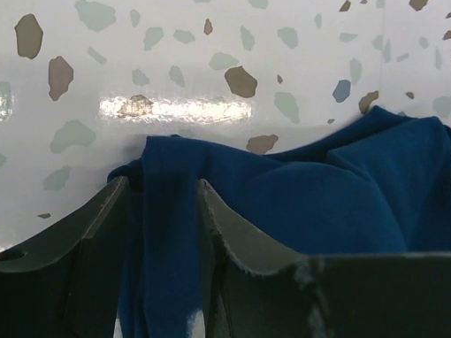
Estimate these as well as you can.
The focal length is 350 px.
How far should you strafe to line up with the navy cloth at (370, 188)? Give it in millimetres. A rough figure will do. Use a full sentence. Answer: The left-right offset of the navy cloth with respect to the end effector is 100mm right.
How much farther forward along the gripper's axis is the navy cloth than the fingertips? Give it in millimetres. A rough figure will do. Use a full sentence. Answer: The fingertips would draw level with the navy cloth after a forward move of 7mm.
